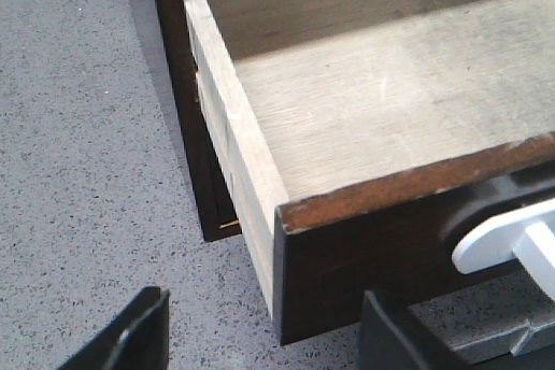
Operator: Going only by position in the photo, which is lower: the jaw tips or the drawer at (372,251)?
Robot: The jaw tips
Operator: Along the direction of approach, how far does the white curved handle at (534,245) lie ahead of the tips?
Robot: 45mm
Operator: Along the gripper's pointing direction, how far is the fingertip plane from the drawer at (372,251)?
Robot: 40mm
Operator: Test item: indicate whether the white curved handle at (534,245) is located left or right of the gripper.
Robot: Right
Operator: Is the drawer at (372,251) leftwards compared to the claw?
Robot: No
